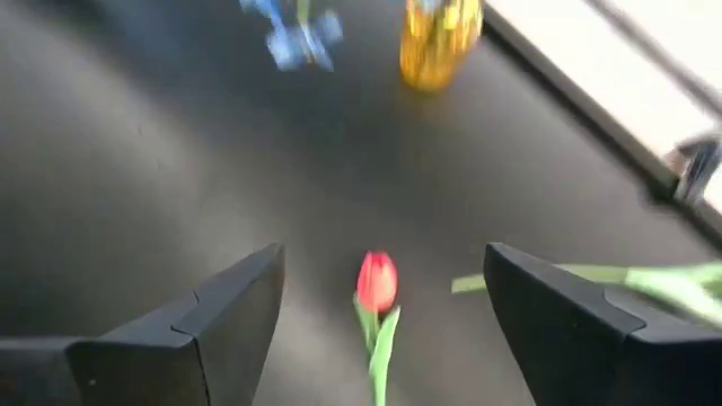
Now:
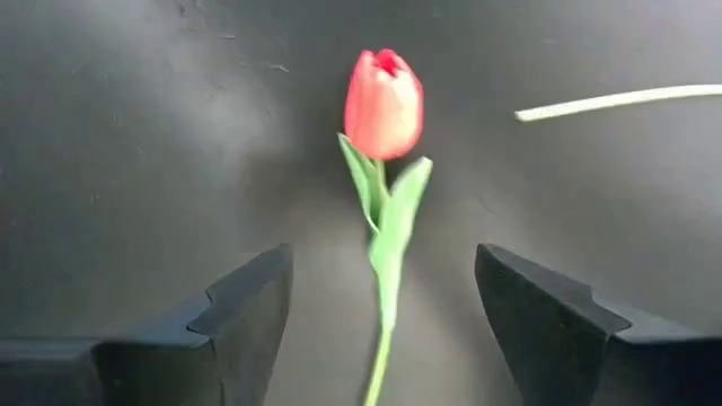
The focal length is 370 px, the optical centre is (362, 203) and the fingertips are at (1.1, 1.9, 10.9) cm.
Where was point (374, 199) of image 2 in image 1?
[372, 334]
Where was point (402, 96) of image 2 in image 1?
[386, 277]
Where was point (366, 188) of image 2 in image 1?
[367, 328]
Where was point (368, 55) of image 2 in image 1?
[371, 256]
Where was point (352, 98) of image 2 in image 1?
[361, 277]
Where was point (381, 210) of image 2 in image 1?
[376, 340]
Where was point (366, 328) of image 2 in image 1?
out of view
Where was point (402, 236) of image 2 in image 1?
[387, 352]
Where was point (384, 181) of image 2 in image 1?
[377, 322]
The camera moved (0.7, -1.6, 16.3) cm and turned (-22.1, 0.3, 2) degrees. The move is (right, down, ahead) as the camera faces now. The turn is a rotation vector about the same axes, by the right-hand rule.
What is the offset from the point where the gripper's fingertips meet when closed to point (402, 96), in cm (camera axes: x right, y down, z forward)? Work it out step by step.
Same point in image 1: (386, 277)
Lens distortion: small
With the camera's turn undone = (386, 277) rotated by (22.1, -0.3, -2) degrees = (384, 132)
Parallax in y = 132 - 96 = 36 px
Pixels from centre = 132 - 203 = -71 px
Depth = (focal length * move down - pixels from centre * move ahead) / parallax = (370 * (-1.6) - (-71) * 16.3) / 36 = (-592 - (-1157.3)) / 36 = 565.3 / 36 = 15.7 cm
Right of the camera = (x - centre x) * depth / focal length = (402 - 362) * 15.7 / 370 = 1.7 cm
Down from the camera = (y - centre y) * depth / focal length = (96 - 203) * 15.7 / 370 = -4.5 cm
Offset = (right, down, depth) - fingertips = (1.7, -4.5, 15.7) - (1.1, 1.9, 10.9) = (0.6, -6.4, 4.8) cm
Is that point where the fingertips would close? no
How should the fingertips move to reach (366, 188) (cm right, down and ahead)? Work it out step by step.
Same point in image 1: (367, 328)
Lens distortion: small
With the camera's turn undone = (367, 328) rotated by (22.1, -0.3, -2) degrees = (367, 181)
Parallax in y = 181 - 188 = -7 px, too small to triangulate
Depth by eye: about 19.8 cm
Right of the camera = (x - centre x) * depth / focal length = (366 - 362) * 19.8 / 370 = 0.2 cm
Down from the camera = (y - centre y) * depth / focal length = (188 - 203) * 19.8 / 370 = -0.8 cm
Offset = (right, down, depth) - fingertips = (0.2, -0.8, 19.8) - (1.1, 1.9, 10.9) = (-0.9, -2.7, 8.9) cm
Is that point where the fingertips would close? no
